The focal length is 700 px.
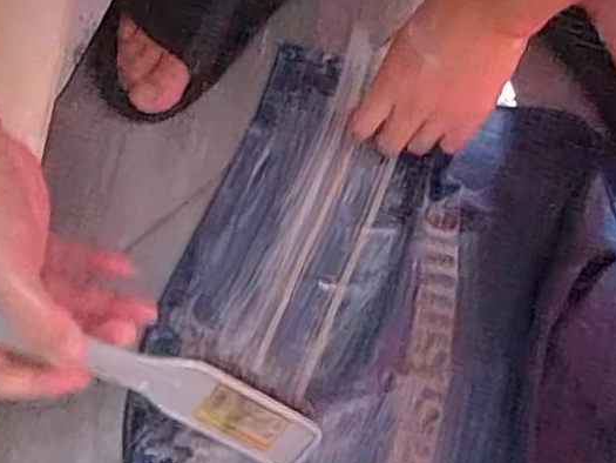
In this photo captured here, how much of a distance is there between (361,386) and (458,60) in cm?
21.7

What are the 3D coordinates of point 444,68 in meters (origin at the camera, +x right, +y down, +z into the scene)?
(0.089, -0.106, 0.453)

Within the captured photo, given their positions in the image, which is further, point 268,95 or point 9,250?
point 268,95

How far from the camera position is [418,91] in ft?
1.524

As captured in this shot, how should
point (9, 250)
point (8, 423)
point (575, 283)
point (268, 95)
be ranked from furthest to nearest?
point (268, 95) > point (575, 283) > point (8, 423) > point (9, 250)

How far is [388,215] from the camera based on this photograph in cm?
50.9

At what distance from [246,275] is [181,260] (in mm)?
47

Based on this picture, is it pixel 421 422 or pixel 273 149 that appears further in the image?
pixel 273 149

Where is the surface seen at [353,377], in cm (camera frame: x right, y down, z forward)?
(2.9, 9.3, 45.8)

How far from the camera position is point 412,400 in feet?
1.518

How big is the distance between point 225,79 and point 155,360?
0.246 meters

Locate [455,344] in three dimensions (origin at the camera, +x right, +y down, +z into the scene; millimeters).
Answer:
(100, 75, 479)

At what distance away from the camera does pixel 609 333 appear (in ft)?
1.564

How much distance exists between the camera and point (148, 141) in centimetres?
52.4

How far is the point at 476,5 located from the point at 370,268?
0.188 m

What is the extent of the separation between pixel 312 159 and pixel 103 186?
0.154 meters

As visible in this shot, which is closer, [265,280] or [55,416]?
[55,416]

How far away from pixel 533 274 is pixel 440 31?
0.182 m

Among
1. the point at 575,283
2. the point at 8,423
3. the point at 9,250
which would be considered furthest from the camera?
the point at 575,283

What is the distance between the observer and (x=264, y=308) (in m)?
0.481

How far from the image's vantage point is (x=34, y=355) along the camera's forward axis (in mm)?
336

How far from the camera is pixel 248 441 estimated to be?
41.5cm

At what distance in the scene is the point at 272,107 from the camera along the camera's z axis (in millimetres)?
540
